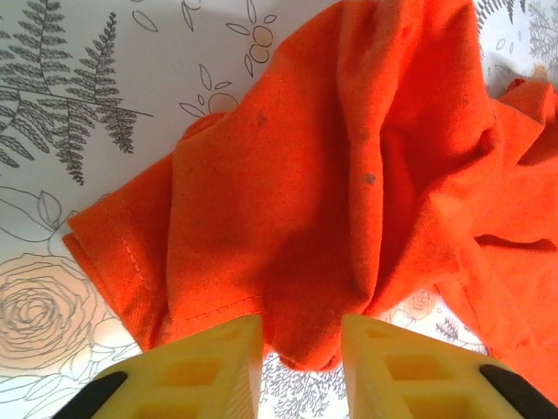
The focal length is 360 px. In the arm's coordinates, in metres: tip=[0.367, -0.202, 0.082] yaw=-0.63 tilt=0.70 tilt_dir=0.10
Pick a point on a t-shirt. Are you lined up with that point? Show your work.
T-shirt: at (321, 162)
Where the gripper would land if lowered straight down: (258, 304)
Gap right in the picture ≈ 0.017 m
Gap up in the picture ≈ 0.046 m
Picture right, in the arm's axes = (cos(yaw), sin(yaw)) = (cos(-0.63), sin(-0.63)) = (0.808, -0.589)
Picture up, in the arm's axes = (-sin(yaw), cos(yaw)) = (0.589, 0.808)
Move = gap right * picture right + gap up * picture up = 0.017 * (0.808, -0.589) + 0.046 * (0.589, 0.808) = (0.041, 0.027) m
Goal = tip + move = (0.367, -0.202) + (0.041, 0.027) = (0.408, -0.175) m
Length of the move = sqrt(0.041^2 + 0.027^2) = 0.049 m
Lined up (within 0.02 m)? 0.049 >= 0.02, so no
